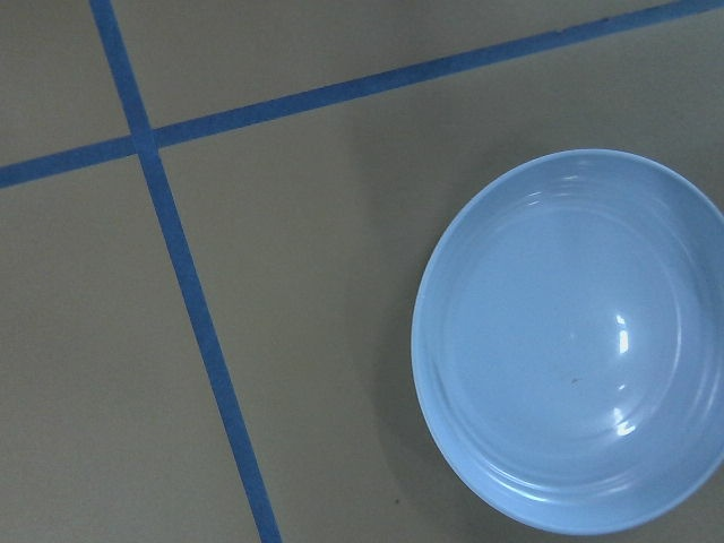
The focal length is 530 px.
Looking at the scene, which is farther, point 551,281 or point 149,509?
point 551,281

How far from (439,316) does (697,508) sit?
0.202 metres

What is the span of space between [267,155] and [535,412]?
0.643ft

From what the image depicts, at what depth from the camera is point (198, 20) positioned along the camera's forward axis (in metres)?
0.260

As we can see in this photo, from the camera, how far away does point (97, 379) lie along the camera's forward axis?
25.5cm

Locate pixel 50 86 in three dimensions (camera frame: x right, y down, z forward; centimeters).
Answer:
(-14.8, -9.0, 24.9)

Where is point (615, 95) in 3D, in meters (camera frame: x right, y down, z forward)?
(0.144, -0.102, 0.298)

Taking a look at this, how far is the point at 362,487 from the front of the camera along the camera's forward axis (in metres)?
0.278

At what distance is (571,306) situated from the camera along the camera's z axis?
28.8 cm

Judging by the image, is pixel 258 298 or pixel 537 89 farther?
pixel 537 89

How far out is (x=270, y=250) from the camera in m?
0.268

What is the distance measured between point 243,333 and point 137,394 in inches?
2.31

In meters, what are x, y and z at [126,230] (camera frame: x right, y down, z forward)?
(-0.115, -0.022, 0.256)

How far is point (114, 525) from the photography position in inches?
10.14

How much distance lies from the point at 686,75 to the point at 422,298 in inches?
8.11

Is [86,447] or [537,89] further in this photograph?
[537,89]

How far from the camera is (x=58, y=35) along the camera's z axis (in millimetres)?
249

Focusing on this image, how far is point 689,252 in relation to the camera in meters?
0.282

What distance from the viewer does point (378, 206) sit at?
277 millimetres

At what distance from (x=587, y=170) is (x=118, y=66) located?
0.241 m

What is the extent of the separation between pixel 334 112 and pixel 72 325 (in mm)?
166
